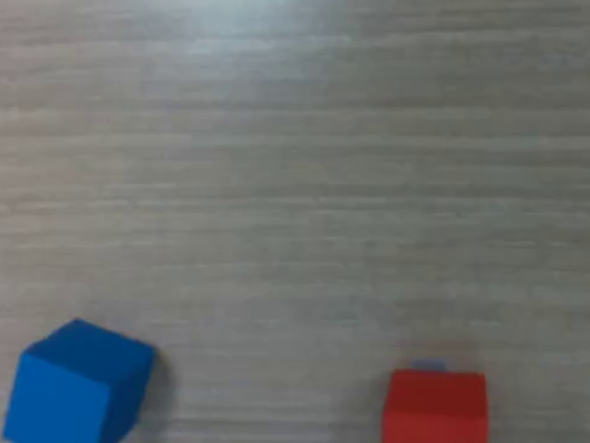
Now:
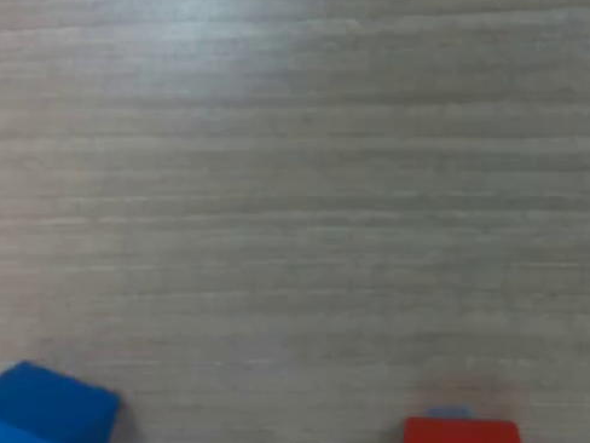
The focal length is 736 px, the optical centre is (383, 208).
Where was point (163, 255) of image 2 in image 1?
[190, 233]
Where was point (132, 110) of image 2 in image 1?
[163, 111]
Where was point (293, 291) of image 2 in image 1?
[298, 263]
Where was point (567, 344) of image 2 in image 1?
[527, 310]
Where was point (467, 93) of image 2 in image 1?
[444, 99]
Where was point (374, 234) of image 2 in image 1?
[365, 217]
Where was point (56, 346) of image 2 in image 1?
[102, 307]
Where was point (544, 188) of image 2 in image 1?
[509, 179]
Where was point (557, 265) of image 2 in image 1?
[520, 244]
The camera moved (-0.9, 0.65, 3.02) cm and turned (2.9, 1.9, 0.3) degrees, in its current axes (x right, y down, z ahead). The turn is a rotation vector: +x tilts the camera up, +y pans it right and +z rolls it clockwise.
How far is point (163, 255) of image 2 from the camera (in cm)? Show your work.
Match in image 1: (190, 233)
Lens distortion: small
Without the rotation = (190, 233) rotated by (-2.9, -1.9, -0.3) degrees = (163, 272)
Shift in y = 272 - 255 = 17 px
Pixels from centre = 272 - 208 = 64 px
Depth = (focal length * move down - pixels from centre * move ahead) / shift = (736 * 0.65 - 64 * 3.02) / 17 = (478.4 - 193.28) / 17 = 285.12 / 17 = 16.8 cm
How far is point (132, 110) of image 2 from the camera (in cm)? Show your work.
Match in image 1: (163, 111)
Lens distortion: small
Without the rotation = (163, 111) rotated by (-2.9, -1.9, -0.3) degrees = (137, 149)
Shift in y = 149 - 110 = 39 px
Pixels from centre = 149 - 208 = -59 px
Depth = (focal length * move down - pixels from centre * move ahead) / shift = (736 * 0.65 - (-59) * 3.02) / 39 = (478.4 - (-178.18)) / 39 = 656.58 / 39 = 16.8 cm
